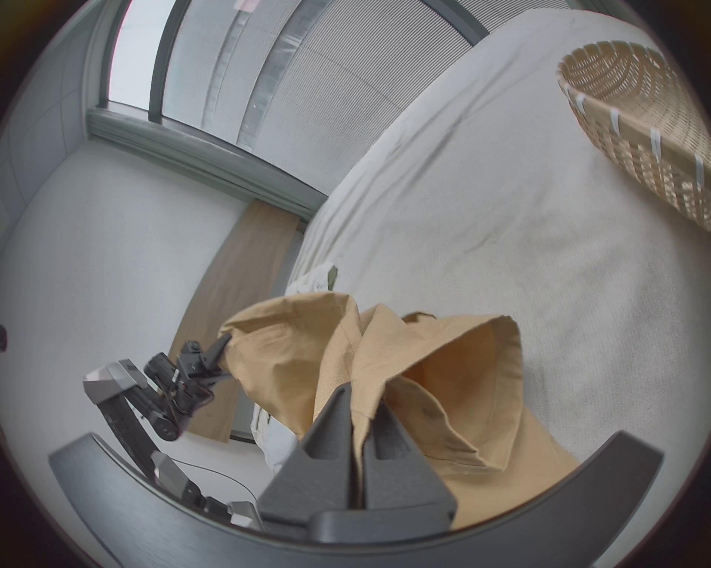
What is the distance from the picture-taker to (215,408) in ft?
2.187

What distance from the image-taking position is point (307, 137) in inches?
39.47

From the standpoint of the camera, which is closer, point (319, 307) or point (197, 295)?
point (319, 307)

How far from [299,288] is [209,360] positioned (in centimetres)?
40.5

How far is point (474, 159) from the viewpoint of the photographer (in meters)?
0.238

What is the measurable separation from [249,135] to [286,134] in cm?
28.1

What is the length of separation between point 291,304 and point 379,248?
0.229 metres

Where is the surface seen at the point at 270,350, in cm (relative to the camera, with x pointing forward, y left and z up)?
(22.2, 10.6, -8.1)

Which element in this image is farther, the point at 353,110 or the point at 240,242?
the point at 240,242

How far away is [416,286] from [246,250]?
45.36 inches

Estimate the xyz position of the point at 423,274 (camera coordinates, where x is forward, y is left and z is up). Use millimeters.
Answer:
(261, -96, 15)

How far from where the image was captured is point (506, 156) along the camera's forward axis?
0.187 meters

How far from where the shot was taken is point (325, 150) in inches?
42.17

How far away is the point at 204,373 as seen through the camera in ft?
0.815

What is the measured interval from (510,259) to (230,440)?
3.854ft

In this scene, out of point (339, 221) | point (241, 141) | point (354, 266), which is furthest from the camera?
point (241, 141)

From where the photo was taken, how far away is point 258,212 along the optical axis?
1.253 metres

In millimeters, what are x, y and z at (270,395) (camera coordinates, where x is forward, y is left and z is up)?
(195, 100, -130)

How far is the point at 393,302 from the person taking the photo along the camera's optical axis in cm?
29.5

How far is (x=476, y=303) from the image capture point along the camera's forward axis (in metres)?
0.179

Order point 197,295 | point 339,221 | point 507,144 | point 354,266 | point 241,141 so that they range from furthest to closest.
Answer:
point 241,141
point 197,295
point 339,221
point 354,266
point 507,144

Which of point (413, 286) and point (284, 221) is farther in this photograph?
point (284, 221)

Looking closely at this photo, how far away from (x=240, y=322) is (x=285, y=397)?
5.03 inches
